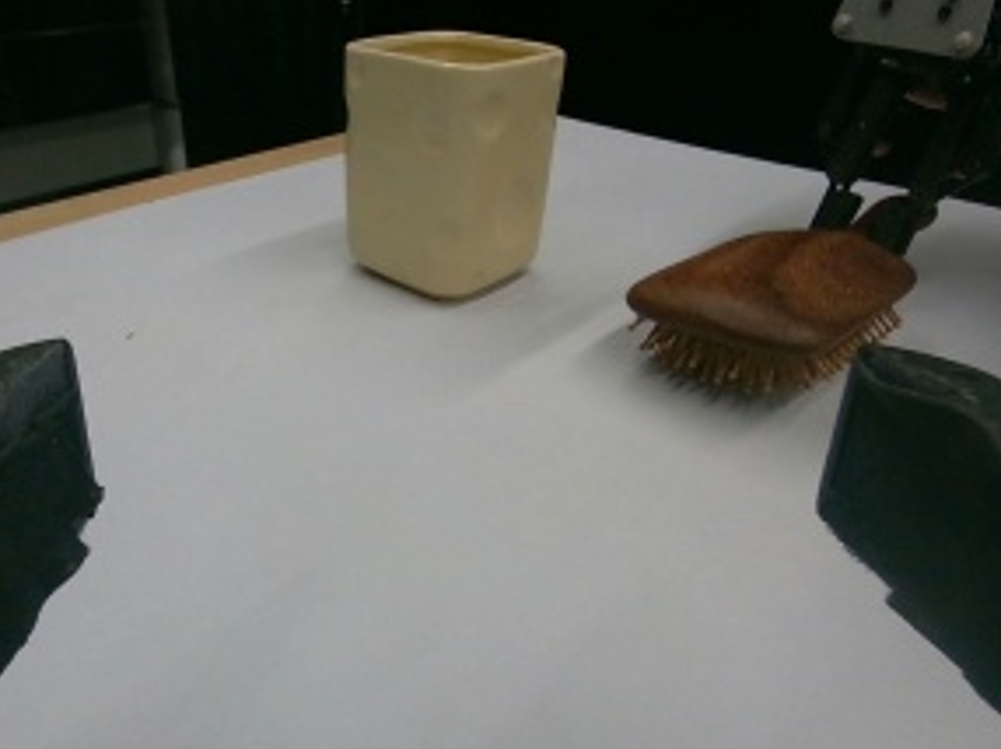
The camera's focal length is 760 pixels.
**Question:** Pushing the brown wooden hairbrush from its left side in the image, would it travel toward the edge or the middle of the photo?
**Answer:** The edge

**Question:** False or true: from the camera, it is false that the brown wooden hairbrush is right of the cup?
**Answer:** False

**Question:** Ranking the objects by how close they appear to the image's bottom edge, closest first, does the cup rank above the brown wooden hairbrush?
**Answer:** No

